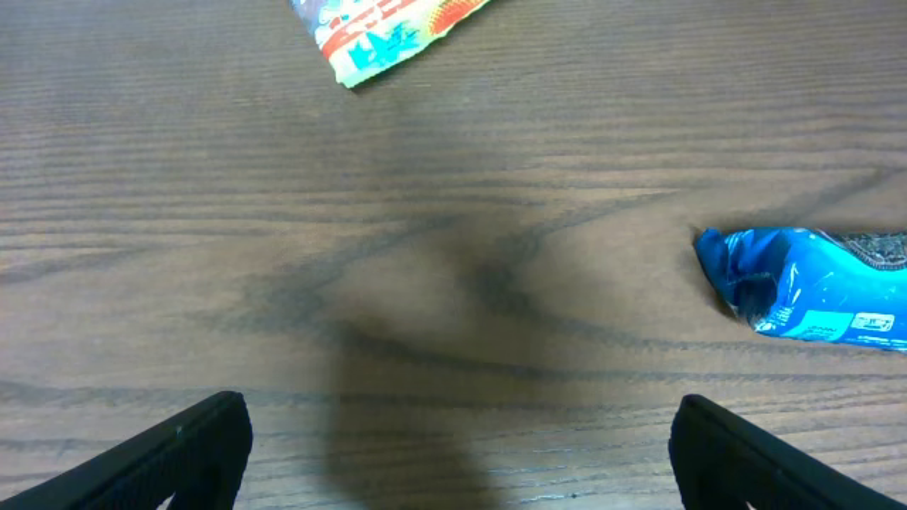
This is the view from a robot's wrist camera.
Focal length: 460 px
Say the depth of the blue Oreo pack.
16.3 centimeters, roughly.

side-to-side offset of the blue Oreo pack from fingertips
It's 12.9 centimeters right.

